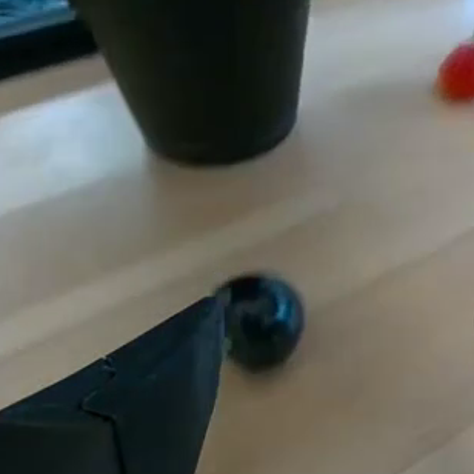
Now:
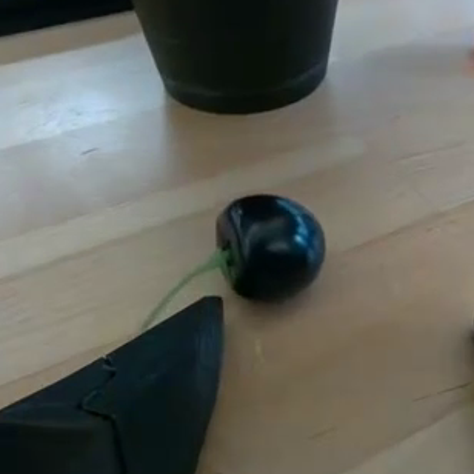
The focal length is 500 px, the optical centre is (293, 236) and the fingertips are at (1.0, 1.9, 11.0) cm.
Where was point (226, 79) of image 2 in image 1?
[203, 135]
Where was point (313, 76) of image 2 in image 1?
[284, 125]
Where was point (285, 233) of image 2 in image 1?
[268, 311]
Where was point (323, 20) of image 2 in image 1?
[291, 75]
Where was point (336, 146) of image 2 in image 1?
[311, 197]
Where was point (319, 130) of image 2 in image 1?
[295, 179]
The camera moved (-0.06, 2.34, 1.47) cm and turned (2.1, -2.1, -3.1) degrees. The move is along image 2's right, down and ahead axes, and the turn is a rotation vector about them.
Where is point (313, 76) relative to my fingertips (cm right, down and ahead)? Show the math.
In image 1: (284, 125)
Lens distortion: small
With the camera's turn undone = (284, 125) rotated by (-2.1, 2.1, 3.1) degrees = (308, 144)
Disparity in y = 144 - 76 = 68 px
Pixels from centre = 144 - 236 = -92 px
Depth = (focal length * move down - pixels from centre * move ahead) / disparity = (500 * 2.34 - (-92) * 1.47) / 68 = (1170 - (-135.24)) / 68 = 1305.24 / 68 = 19.2 cm
Right of the camera = (x - centre x) * depth / focal length = (313 - 293) * 19.2 / 500 = 0.8 cm
Down from the camera = (y - centre y) * depth / focal length = (76 - 236) * 19.2 / 500 = -6.1 cm
Offset = (right, down, depth) - fingertips = (0.8, -6.1, 19.2) - (1.0, 1.9, 11.0) = (-0.2, -8.0, 8.2) cm
Is that point where the fingertips would close? no
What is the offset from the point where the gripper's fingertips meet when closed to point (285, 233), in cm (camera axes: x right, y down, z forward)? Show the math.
In image 1: (268, 311)
Lens distortion: small
With the camera's turn undone = (268, 311) rotated by (-2.1, 2.1, 3.1) degrees = (282, 329)
Disparity in y = 329 - 233 = 96 px
Pixels from centre = 329 - 236 = 93 px
Depth = (focal length * move down - pixels from centre * move ahead) / disparity = (500 * 2.34 - 93 * 1.47) / 96 = (1170 - 136.71) / 96 = 1033.29 / 96 = 10.8 cm
Right of the camera = (x - centre x) * depth / focal length = (285 - 293) * 10.8 / 500 = -0.2 cm
Down from the camera = (y - centre y) * depth / focal length = (233 - 236) * 10.8 / 500 = -0.1 cm
Offset = (right, down, depth) - fingertips = (-0.2, -0.1, 10.8) - (1.0, 1.9, 11.0) = (-1.2, -2.0, -0.2) cm
Is that point where the fingertips would close? no
